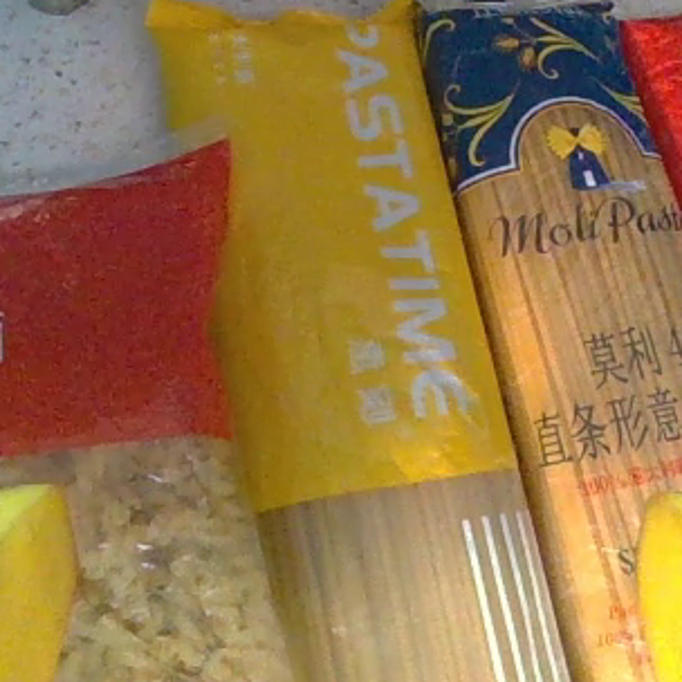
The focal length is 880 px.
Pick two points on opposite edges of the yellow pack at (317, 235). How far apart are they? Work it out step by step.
Actual size ≈ 6.7 cm
Endpoints: (225, 255), (451, 207)
Size in the image = √((451 − 225)² + (255 − 207)²) = 231 px
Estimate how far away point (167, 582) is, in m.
0.193
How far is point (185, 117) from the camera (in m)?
0.261
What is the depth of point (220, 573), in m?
0.199
